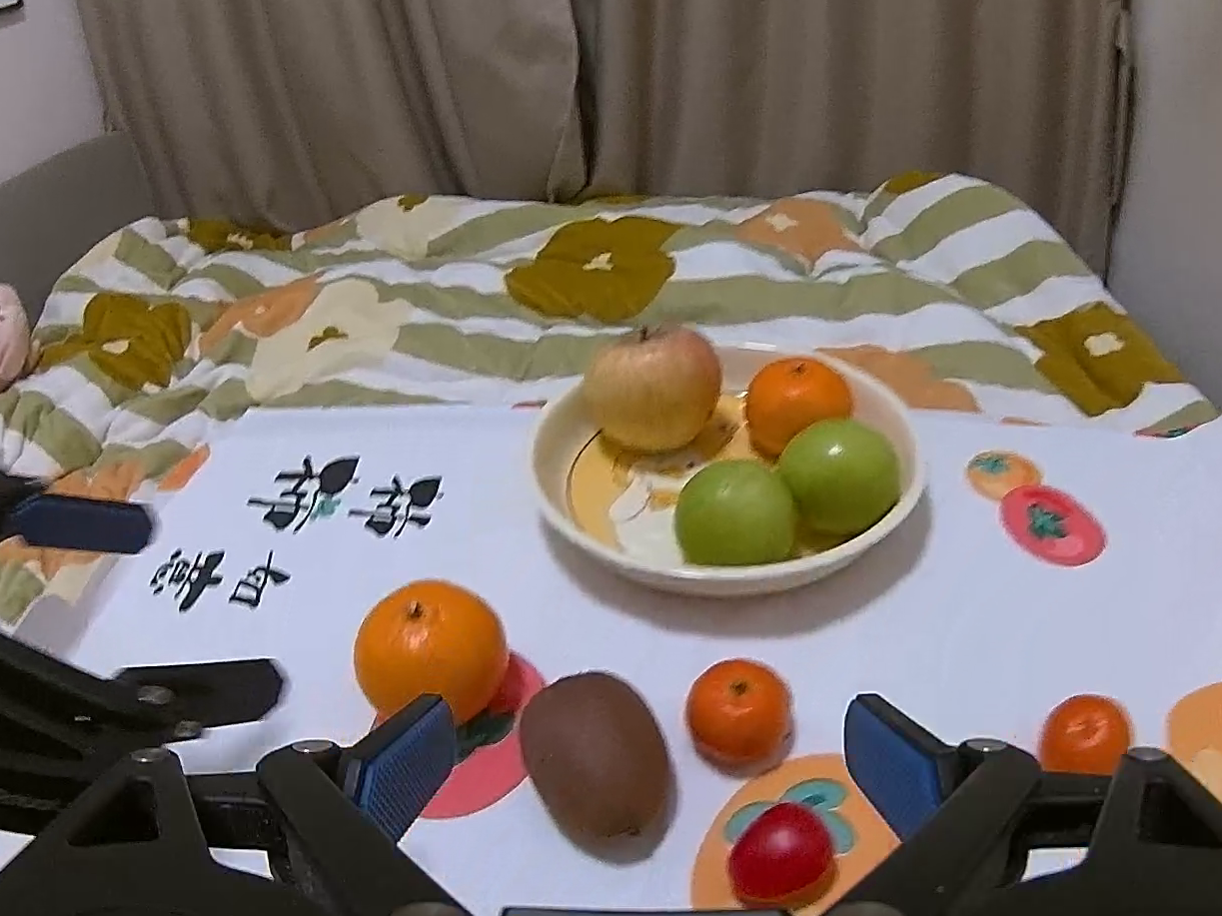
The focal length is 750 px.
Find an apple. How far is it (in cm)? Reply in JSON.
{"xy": [734, 507], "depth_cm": 30.4}
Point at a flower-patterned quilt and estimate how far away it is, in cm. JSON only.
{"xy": [391, 282], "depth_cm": 106.2}
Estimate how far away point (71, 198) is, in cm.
109.2
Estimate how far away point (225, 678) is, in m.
0.165
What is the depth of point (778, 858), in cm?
21.6
